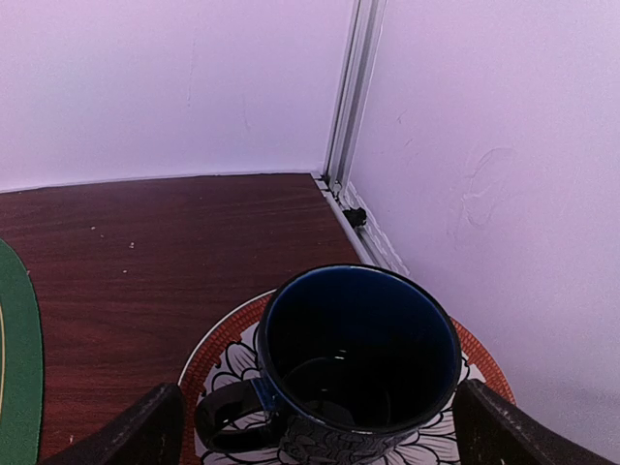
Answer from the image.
Tell me the distance from the viewpoint to the point at 191,399. (Unit: m) Just the number. 0.152
I want to know how far the point at 236,364 is from the point at 219,421. (Unit: m) Just the number. 0.082
What distance separates the point at 47,283 from the camera (m)? Just the number. 0.223
Could you figure out which of the point at 261,223 and the point at 446,105 is farther away? point at 261,223
distance camera the point at 284,222
(Unit: m) Just the number. 0.350
Work out how far the point at 236,364 is from the camera's viewpoint. (Unit: m) Just the number. 0.188
distance from camera to the point at 219,421 (m)? Just the number. 0.107
How far from the point at 446,105 is the point at 47,283 (m)? Just the number. 0.396
